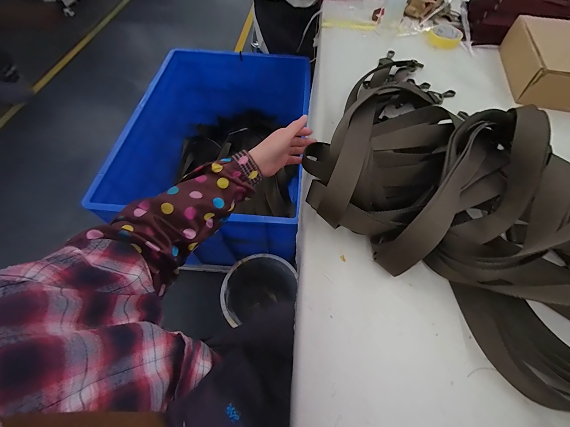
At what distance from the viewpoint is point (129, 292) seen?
0.273 metres

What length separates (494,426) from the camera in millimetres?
289

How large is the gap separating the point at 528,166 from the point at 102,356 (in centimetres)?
54.5

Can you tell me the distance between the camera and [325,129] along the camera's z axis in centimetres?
53.9

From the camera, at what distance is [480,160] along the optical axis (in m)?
0.388

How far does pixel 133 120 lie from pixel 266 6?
2.349ft

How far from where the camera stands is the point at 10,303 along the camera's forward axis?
0.621ft

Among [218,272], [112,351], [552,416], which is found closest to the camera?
[112,351]

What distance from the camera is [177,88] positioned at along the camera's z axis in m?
1.094

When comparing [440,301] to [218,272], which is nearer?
[440,301]

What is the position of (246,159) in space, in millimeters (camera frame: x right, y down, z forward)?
(-60, -85, 393)

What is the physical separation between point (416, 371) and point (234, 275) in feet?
2.105

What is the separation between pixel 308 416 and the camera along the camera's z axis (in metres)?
0.294

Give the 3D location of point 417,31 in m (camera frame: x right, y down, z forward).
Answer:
(0.392, -0.541, 0.742)

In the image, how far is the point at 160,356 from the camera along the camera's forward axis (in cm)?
24.3

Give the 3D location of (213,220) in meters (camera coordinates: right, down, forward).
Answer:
(-0.112, 0.011, 0.394)

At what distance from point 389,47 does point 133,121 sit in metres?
0.851

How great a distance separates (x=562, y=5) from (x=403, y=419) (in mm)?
1043

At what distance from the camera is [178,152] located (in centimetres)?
121.9

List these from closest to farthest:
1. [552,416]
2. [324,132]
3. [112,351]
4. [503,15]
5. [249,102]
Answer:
1. [112,351]
2. [552,416]
3. [324,132]
4. [503,15]
5. [249,102]

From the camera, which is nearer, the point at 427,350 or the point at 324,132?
the point at 427,350

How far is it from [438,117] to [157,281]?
523 millimetres

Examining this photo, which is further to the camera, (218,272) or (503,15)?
(218,272)
